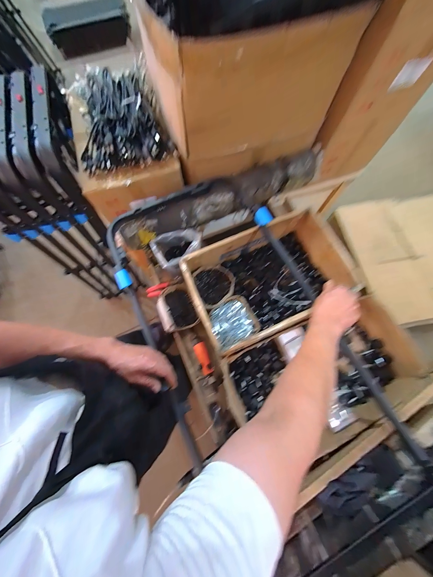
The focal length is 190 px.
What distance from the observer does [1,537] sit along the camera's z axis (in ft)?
0.47

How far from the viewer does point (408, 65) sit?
584mm

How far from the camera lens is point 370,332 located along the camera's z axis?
75.5 centimetres

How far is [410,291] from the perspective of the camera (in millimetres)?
1375

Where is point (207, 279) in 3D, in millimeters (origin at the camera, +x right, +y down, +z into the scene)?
(-36, -33, 753)

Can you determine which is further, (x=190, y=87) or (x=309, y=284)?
(x=309, y=284)

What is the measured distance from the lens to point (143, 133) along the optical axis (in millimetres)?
661

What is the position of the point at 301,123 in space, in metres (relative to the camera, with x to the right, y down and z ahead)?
(0.292, -0.568, 0.668)

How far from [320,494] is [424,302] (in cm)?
150.2

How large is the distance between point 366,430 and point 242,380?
35.8 centimetres

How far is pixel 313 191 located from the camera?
1045mm

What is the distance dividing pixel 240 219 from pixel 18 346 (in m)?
1.06

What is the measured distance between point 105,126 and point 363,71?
2.661 ft

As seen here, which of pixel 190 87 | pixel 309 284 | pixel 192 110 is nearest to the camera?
pixel 190 87

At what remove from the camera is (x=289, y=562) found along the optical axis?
0.45m

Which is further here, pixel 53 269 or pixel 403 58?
pixel 53 269

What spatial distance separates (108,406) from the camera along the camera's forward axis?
323 millimetres

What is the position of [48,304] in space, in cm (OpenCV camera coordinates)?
(-138.3, 12.9, 160.0)

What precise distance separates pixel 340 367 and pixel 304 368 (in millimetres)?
517

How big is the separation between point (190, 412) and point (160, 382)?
0.36 metres

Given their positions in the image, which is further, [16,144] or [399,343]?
[399,343]

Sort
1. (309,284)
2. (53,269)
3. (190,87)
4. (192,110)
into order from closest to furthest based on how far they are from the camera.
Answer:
1. (190,87)
2. (192,110)
3. (309,284)
4. (53,269)

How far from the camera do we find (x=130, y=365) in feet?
1.42
